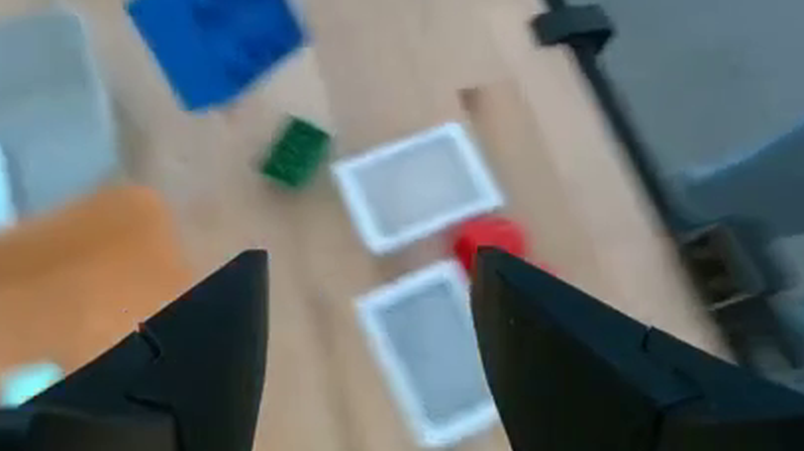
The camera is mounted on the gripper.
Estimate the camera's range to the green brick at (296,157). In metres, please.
0.426m
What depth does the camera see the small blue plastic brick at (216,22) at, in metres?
0.162m
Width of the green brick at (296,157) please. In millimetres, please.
34mm
